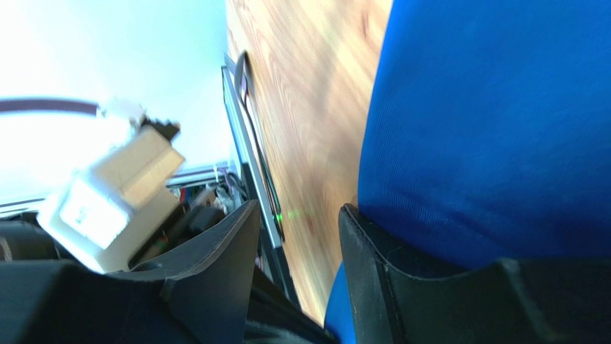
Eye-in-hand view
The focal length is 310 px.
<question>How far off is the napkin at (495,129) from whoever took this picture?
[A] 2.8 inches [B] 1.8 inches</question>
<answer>[A] 2.8 inches</answer>
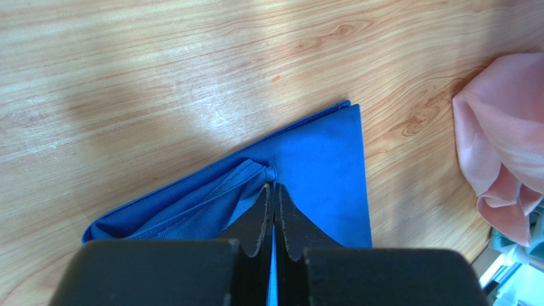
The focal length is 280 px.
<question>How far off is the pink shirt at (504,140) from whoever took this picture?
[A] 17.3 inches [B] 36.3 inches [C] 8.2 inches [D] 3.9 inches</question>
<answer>[C] 8.2 inches</answer>
